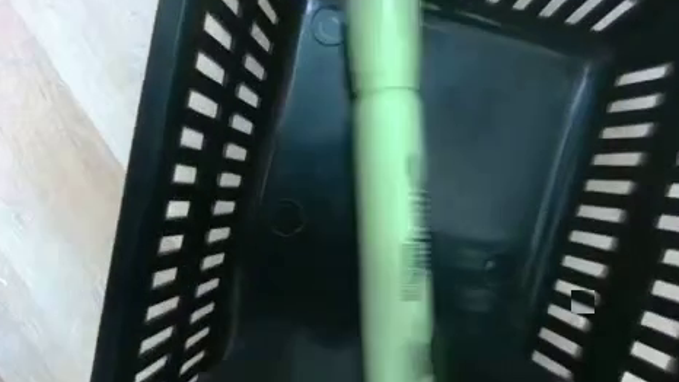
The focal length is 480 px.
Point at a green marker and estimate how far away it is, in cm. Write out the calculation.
Position in the image: (391, 235)
Edge pixels: (357, 222), (424, 219)
Span in the image = √((424 - 357)² + (222 - 219)²) = 67 px
Actual span ≈ 1.8 cm
Depth = focal length × actual span / span in the image = 480 × 1.8 / 67 = 12.9 cm
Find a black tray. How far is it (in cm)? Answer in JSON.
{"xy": [665, 280], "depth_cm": 10.0}
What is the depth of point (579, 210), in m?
0.128
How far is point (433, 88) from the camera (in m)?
0.128
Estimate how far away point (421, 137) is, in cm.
12.6
